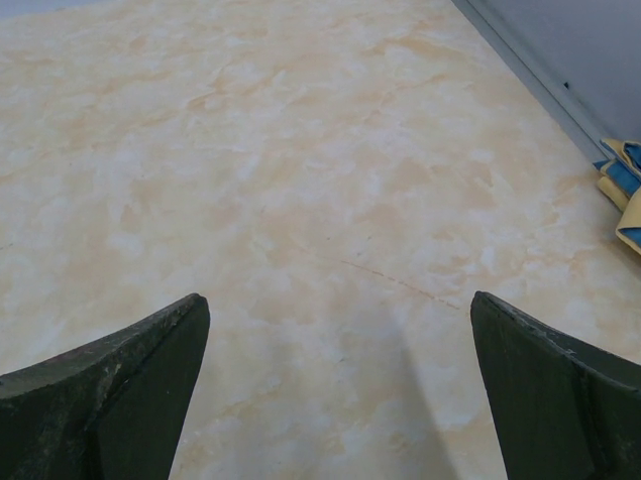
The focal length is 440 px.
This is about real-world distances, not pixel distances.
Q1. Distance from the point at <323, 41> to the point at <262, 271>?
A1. 22.2 cm.

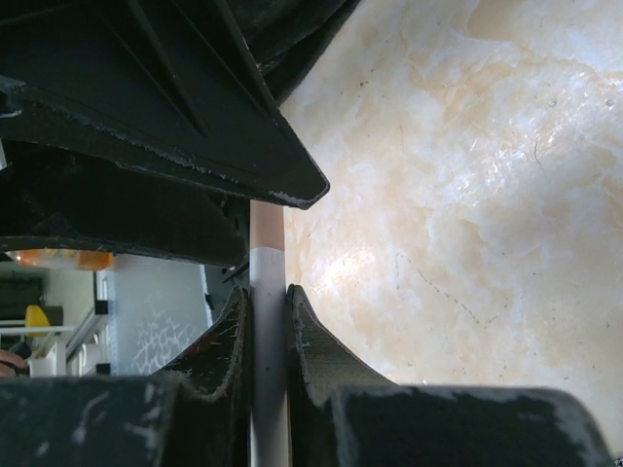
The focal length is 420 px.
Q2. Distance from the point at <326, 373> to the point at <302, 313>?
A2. 3.9 cm.

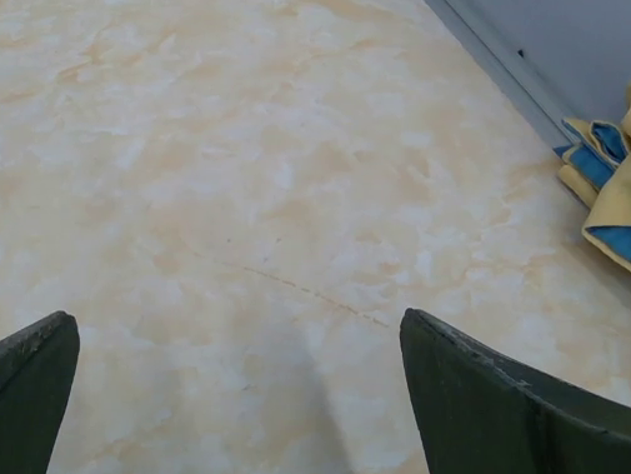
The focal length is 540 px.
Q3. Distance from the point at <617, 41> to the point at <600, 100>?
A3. 3.4 cm.

